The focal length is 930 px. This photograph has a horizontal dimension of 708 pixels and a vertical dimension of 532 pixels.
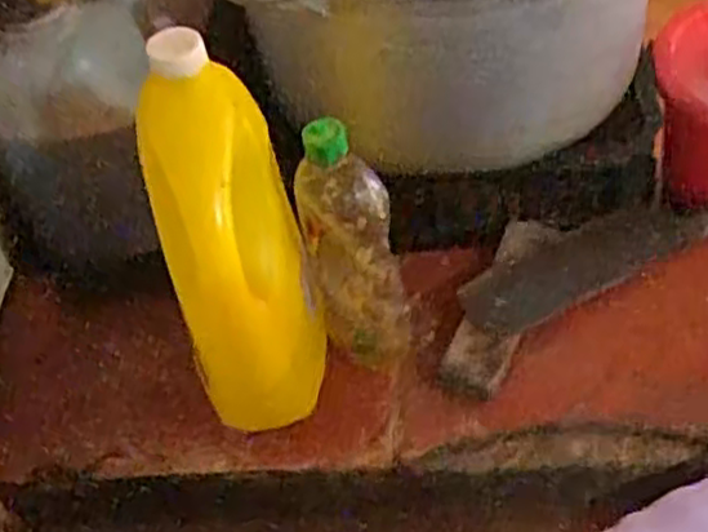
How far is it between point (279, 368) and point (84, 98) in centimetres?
32.0

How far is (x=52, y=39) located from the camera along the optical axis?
2.707 feet

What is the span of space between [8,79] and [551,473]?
59.4cm

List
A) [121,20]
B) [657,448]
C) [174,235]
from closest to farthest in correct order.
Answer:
[174,235] → [657,448] → [121,20]

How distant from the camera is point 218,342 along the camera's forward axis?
2.299ft

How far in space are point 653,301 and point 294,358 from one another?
0.399m

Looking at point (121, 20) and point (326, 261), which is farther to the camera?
point (121, 20)

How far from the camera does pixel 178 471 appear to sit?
79.6 centimetres

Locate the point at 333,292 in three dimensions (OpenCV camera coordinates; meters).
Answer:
(-0.017, 0.022, 0.780)

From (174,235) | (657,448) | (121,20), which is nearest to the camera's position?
(174,235)

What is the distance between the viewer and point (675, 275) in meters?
0.909

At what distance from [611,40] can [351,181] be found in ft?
1.140

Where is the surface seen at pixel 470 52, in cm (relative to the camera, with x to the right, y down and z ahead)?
(9.7, -17.8, 76.9)

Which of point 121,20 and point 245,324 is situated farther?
point 121,20

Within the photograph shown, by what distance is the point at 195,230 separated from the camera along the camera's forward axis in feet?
2.167

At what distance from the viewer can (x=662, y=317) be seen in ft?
3.031

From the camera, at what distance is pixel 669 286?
36.07 inches

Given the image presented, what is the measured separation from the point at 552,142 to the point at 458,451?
13.89 inches

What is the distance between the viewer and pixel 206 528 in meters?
0.824

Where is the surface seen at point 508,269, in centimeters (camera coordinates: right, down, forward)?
(15.2, 0.3, 90.1)

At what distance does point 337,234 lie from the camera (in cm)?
71.6

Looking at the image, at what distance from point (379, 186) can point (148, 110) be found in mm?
173

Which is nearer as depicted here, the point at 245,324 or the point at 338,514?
the point at 245,324
